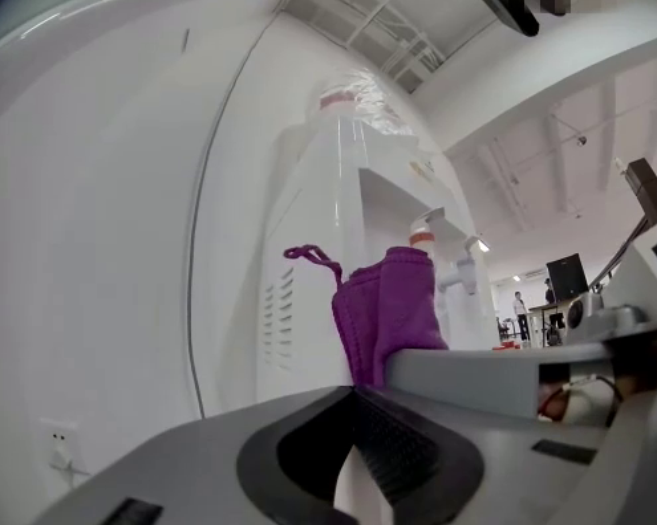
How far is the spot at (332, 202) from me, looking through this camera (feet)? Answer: 0.6 feet from the camera.
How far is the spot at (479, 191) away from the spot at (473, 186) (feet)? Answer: Roughly 0.9 feet.
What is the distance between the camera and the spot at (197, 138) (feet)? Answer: Around 1.3 feet.
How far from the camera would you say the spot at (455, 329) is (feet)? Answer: Close to 0.8 feet.
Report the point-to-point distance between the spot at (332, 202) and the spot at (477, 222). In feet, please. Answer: Roughly 18.7 feet in a straight line.
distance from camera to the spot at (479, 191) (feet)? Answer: Roughly 11.2 feet from the viewpoint.
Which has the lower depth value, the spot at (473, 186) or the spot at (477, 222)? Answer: That's the spot at (473, 186).
